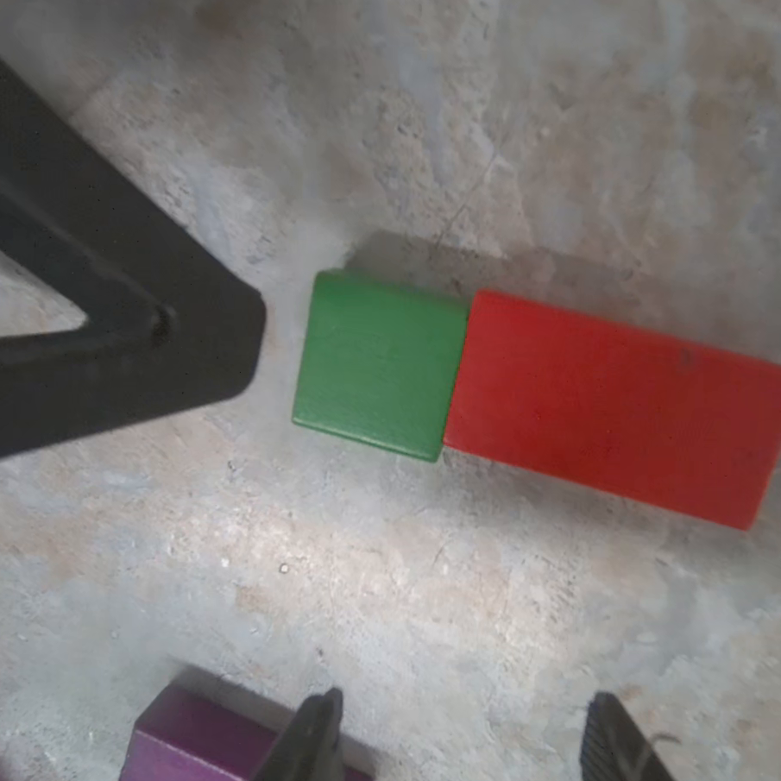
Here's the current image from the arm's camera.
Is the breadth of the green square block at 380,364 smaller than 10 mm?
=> no
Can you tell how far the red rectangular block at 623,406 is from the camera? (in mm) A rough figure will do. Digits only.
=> 109
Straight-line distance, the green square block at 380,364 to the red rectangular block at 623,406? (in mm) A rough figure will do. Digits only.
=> 47
